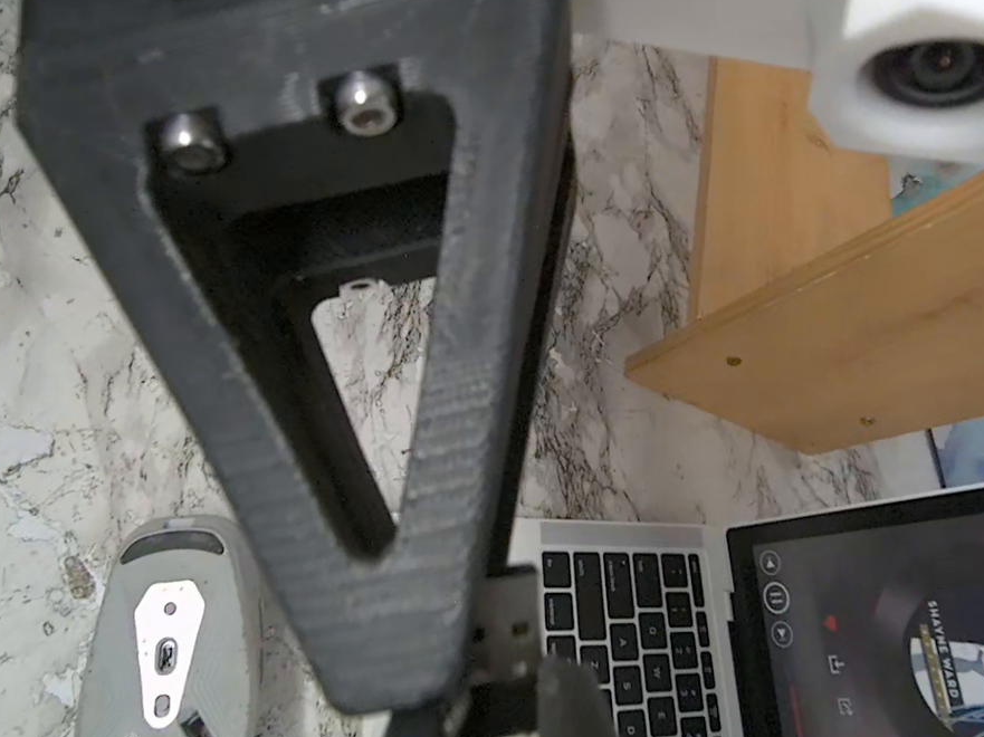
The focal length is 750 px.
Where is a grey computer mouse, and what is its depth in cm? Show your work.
Location: (163, 736)
Endpoints: (84, 668), (256, 690)
Apparent size = √((256 − 84)² + (690 − 668)²) = 173 px
True size ≈ 6.4 cm
Distance = focal length × true size ÷ apparent size = 750 × 6.4 ÷ 173 = 27.7 cm
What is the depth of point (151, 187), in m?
0.087
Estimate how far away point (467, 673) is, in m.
0.092
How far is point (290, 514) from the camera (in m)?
0.088
